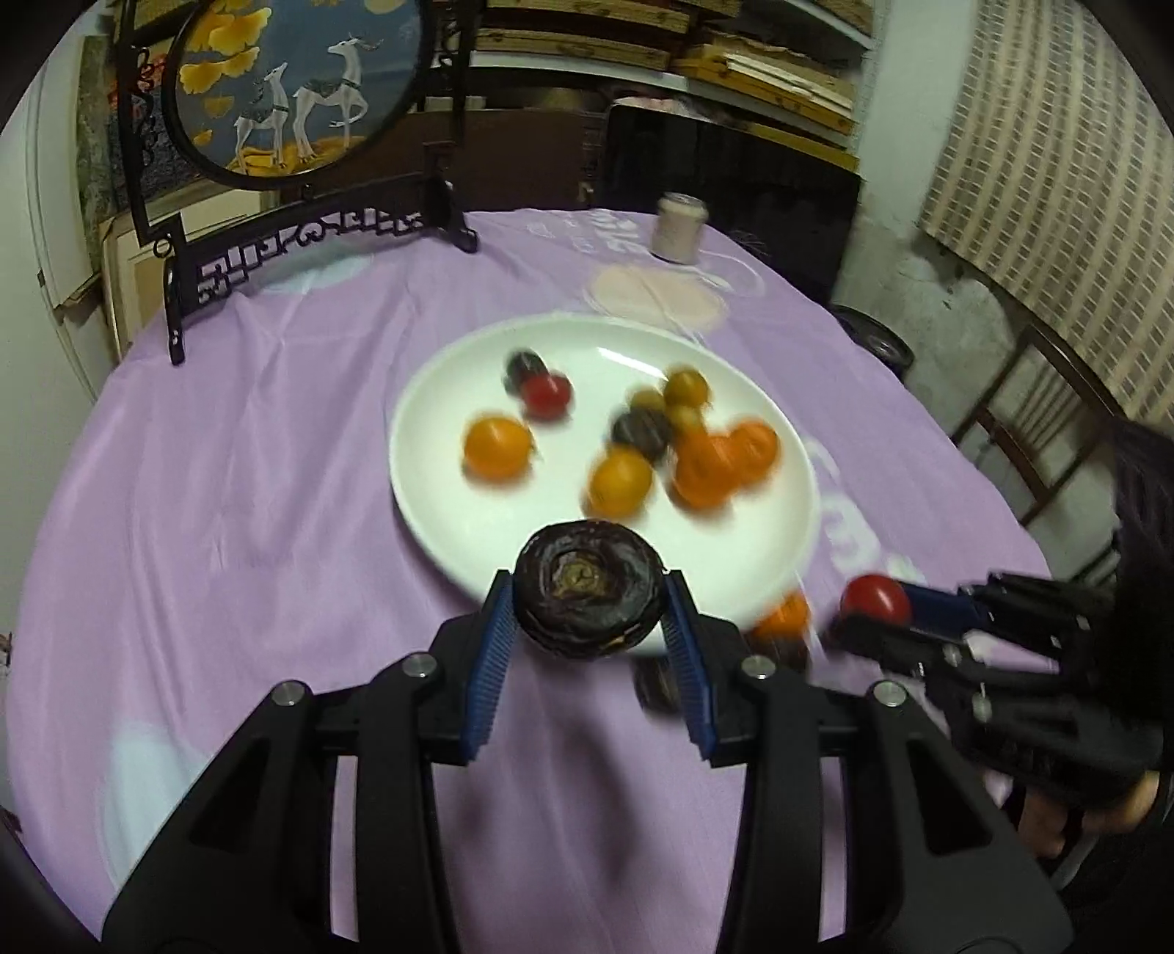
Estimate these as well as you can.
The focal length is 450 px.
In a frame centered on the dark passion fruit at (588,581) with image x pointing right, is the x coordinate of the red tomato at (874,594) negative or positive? positive
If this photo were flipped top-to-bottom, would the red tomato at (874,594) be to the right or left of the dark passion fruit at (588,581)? right
